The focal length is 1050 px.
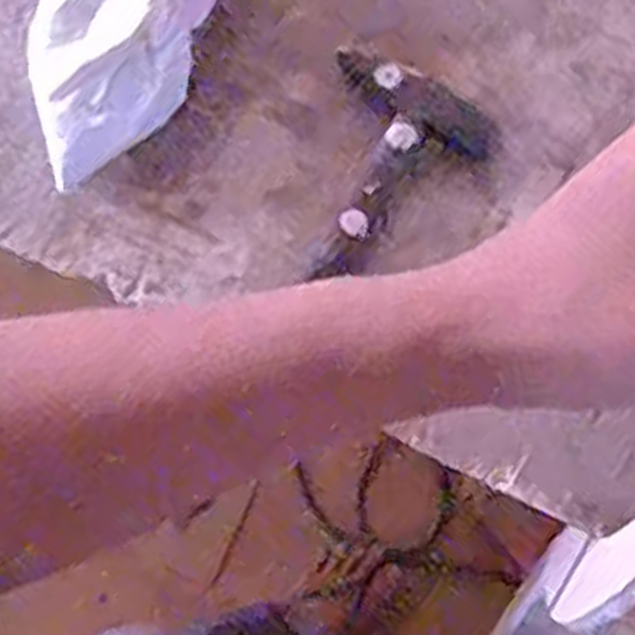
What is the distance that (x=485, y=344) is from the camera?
0.295 m

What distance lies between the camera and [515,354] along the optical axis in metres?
0.295

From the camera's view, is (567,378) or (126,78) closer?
(567,378)

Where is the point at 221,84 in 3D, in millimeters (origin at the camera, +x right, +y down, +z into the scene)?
(-54, -134, 613)

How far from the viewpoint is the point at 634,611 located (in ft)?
1.380

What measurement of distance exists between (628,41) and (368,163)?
170mm

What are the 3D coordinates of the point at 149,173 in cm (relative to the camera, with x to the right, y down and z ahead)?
(-9.5, -8.2, 61.2)

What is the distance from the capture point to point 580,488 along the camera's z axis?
553 millimetres

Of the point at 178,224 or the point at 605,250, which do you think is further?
the point at 178,224

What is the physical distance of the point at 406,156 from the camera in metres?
0.590

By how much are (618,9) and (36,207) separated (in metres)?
0.358

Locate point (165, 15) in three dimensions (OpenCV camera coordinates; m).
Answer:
(-0.083, -0.167, 0.593)

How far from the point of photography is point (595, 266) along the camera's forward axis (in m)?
0.296

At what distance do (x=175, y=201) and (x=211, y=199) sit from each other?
0.81 inches

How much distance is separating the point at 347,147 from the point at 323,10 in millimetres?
86

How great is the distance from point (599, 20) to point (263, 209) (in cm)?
22.7

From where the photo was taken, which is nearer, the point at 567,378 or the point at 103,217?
the point at 567,378

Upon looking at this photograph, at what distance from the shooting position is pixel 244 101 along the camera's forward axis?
0.609 m

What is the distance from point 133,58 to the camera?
0.590m

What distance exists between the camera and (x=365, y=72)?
59.2 centimetres

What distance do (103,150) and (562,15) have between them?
10.96 inches
